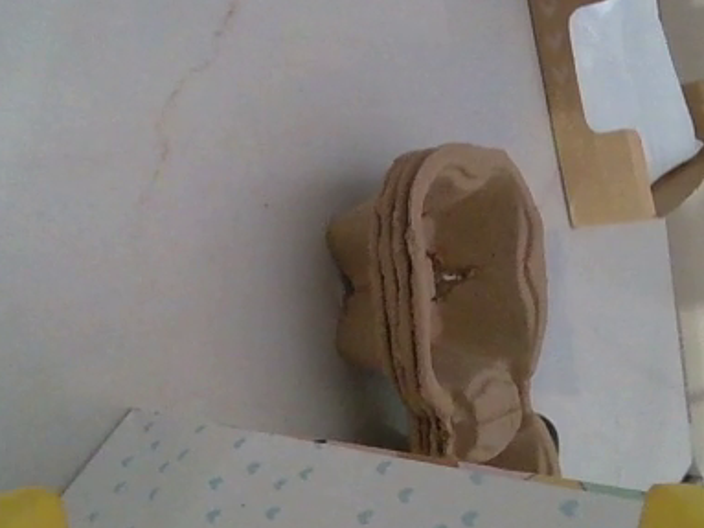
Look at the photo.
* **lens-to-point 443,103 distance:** 37.9 cm
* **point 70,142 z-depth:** 21.3 cm
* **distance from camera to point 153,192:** 23.5 cm
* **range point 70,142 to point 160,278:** 5.2 cm
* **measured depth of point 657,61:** 58.5 cm
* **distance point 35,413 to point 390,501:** 10.8 cm
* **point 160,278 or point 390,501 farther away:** point 160,278
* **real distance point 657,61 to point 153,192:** 49.0 cm
